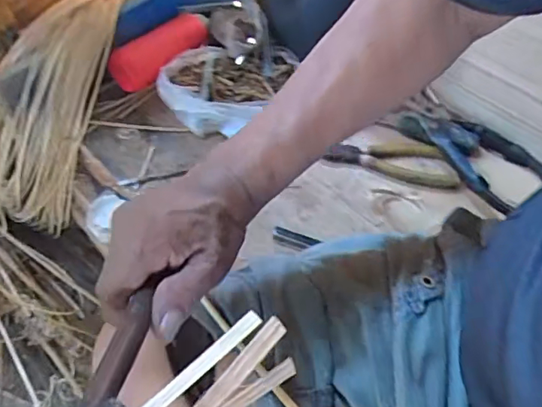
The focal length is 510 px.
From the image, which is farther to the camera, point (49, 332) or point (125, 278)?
point (49, 332)

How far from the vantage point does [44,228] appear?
808 mm

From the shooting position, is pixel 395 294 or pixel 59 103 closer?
pixel 395 294

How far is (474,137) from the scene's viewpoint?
0.63 m

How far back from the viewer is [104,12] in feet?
1.93

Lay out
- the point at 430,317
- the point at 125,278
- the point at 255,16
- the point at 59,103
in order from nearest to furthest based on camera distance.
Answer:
the point at 125,278, the point at 430,317, the point at 59,103, the point at 255,16

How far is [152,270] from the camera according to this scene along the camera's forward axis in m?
0.28

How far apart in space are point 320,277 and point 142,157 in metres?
0.29

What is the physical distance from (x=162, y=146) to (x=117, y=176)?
6.6 cm

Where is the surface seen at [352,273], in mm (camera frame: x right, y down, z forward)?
(61, 53, 402)

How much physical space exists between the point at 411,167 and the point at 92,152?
0.38 m

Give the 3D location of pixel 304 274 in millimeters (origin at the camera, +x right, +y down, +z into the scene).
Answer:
(26, 55, 407)

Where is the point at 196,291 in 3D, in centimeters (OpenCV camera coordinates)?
(-4.0, 4.7, 27.5)

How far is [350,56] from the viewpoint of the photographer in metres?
0.34

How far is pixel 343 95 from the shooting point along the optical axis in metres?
0.34

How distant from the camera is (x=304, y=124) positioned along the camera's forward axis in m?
0.34

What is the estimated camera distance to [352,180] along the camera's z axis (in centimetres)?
59.1

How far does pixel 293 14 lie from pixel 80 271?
1.722 ft

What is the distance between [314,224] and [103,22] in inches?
13.33

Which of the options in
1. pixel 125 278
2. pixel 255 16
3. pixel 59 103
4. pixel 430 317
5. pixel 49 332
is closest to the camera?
pixel 125 278

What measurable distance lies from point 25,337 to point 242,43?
533 millimetres

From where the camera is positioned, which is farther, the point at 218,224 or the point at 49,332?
the point at 49,332

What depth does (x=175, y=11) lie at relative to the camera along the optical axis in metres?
0.67
